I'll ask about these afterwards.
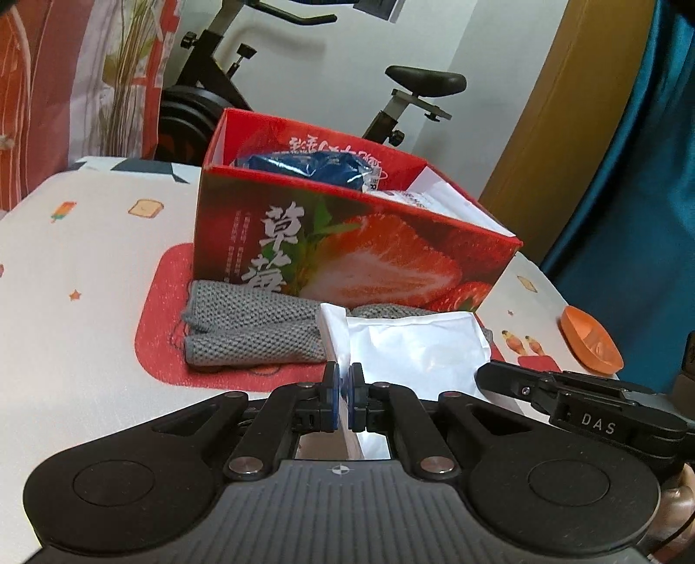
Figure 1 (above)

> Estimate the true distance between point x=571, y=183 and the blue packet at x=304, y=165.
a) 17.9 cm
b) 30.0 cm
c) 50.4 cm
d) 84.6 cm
d)
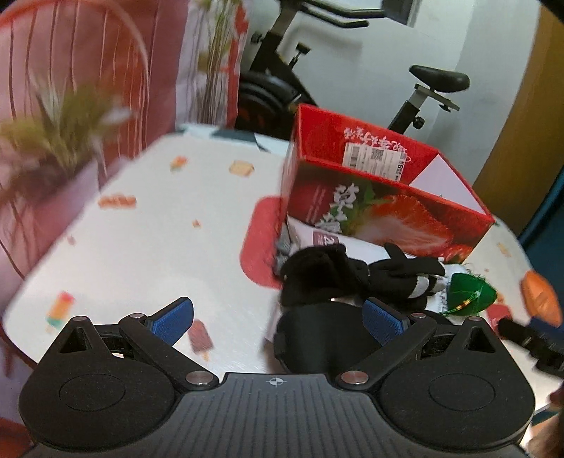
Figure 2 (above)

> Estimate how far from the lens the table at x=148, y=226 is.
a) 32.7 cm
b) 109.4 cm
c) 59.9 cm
a)
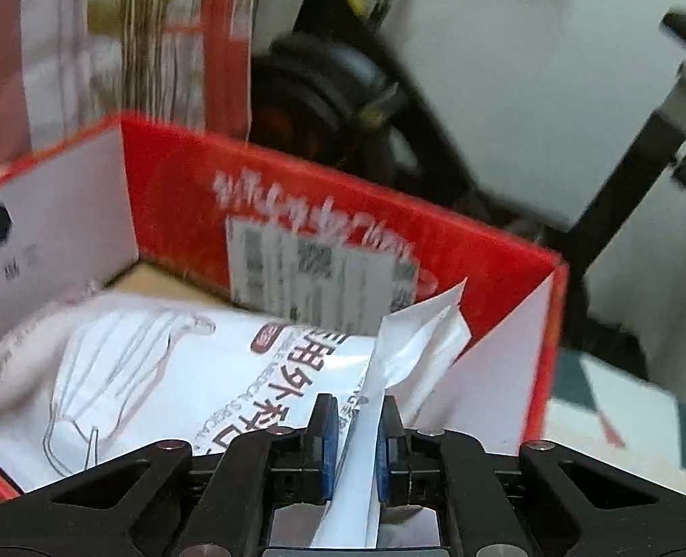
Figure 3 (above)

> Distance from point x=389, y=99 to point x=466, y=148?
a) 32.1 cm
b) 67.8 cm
a)
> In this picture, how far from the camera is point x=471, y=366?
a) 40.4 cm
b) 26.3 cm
b)
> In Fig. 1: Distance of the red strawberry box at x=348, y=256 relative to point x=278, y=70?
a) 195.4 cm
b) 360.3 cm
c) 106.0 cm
c)
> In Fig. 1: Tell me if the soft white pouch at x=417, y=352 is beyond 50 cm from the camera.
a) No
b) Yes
a)
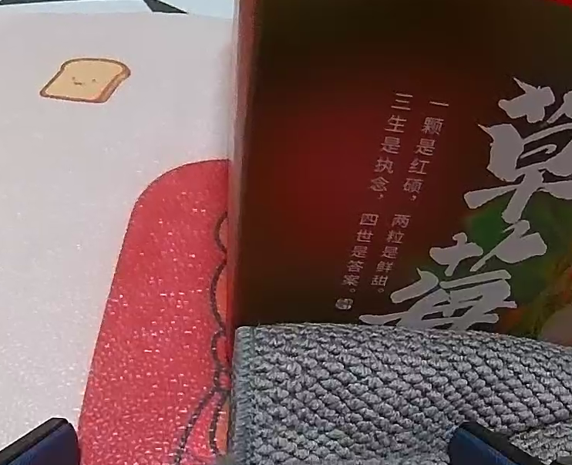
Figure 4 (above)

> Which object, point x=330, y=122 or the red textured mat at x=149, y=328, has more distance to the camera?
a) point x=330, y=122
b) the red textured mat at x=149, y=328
b)
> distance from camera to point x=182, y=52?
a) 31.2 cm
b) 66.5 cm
a)
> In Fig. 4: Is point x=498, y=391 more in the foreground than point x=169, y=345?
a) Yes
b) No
a)
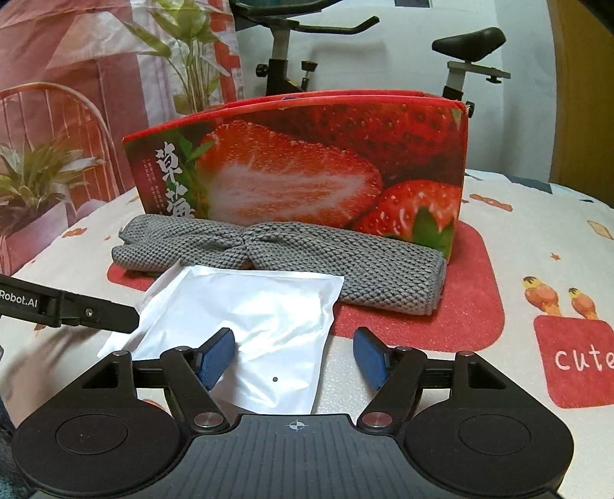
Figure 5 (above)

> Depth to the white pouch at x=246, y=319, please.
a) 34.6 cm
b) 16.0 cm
b)
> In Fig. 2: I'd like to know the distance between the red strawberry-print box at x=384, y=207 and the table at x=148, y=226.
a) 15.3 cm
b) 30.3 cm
b)
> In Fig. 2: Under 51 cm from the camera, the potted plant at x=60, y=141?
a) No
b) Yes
b)
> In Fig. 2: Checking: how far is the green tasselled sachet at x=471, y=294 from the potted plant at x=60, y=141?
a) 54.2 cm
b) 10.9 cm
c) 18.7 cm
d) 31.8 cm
a)
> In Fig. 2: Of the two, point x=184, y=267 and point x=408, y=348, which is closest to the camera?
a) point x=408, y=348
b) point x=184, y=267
a)
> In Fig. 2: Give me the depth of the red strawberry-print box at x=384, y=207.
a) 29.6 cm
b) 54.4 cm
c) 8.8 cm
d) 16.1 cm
a)
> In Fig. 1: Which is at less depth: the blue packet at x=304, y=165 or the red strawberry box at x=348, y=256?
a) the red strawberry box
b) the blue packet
a)
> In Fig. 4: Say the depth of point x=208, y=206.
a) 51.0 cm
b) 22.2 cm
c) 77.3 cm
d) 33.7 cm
b)
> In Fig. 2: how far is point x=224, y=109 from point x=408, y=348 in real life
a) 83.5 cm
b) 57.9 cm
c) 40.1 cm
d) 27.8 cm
a)
